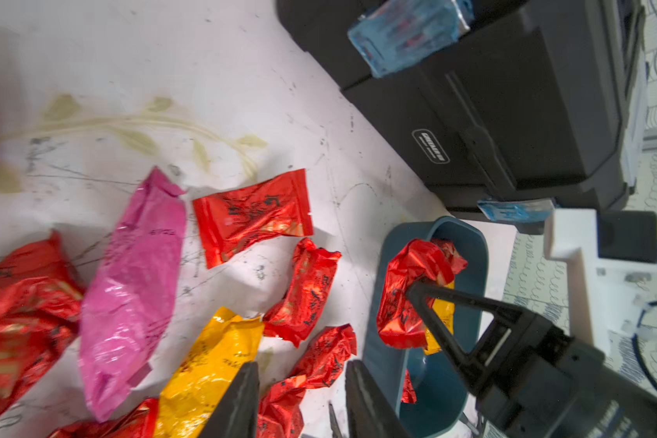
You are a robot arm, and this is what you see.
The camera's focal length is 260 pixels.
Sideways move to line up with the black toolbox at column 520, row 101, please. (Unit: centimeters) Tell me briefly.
Something like 17.1 centimeters right.
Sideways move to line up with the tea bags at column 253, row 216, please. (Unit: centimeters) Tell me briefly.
Something like 4.2 centimeters left.
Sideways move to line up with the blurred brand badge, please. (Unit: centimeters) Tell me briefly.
Something like 14.4 centimeters right.
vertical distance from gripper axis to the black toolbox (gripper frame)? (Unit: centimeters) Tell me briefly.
I'd say 7.8 centimeters up.
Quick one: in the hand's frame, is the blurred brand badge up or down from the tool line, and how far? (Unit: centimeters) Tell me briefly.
3.2 centimeters up in the wrist view.
